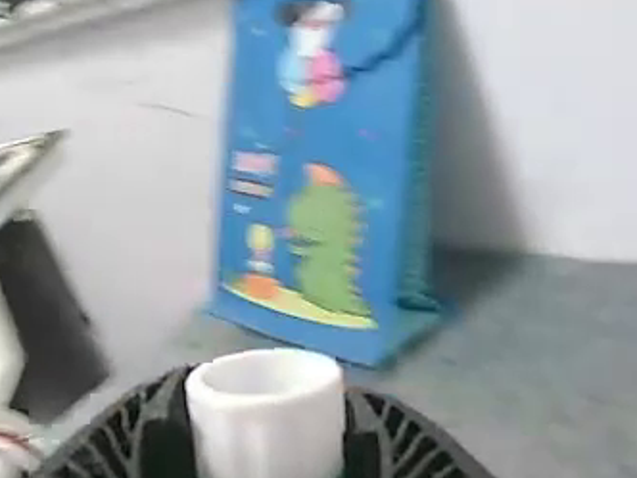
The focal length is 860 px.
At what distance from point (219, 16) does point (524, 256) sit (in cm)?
31.3

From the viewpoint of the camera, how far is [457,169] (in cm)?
62.1

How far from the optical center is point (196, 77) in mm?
774

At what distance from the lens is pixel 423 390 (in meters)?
0.526

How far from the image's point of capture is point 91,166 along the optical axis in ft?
3.315

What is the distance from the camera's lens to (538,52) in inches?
20.74

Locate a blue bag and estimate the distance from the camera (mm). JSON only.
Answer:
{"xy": [334, 154], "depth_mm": 582}

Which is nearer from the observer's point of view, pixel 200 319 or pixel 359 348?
pixel 359 348

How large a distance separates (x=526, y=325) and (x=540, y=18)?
0.188m

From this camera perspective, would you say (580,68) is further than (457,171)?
No

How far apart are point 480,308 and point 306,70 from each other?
0.203 metres

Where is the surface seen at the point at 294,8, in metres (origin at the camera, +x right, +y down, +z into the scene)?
(-0.017, -0.162, 0.610)

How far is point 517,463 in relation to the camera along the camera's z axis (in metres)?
0.445

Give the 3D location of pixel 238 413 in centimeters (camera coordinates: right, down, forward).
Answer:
(-1.0, 2.2, 11.1)

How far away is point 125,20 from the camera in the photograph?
2.659ft

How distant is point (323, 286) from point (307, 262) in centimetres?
2.2

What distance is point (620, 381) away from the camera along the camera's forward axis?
1.540 ft

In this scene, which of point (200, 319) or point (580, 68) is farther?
point (200, 319)
